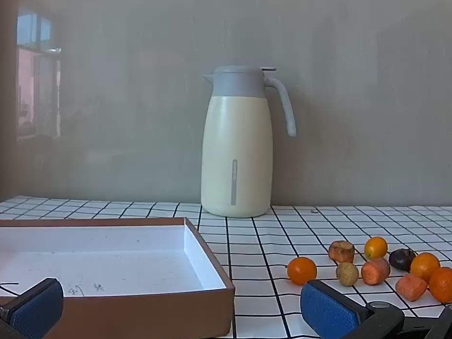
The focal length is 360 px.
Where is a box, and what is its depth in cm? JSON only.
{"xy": [139, 281], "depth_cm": 39.5}
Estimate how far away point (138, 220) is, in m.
0.481
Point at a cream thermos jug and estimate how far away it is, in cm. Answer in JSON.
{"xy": [238, 126], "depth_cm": 62.8}
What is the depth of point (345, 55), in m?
0.695
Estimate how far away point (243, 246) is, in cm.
52.1
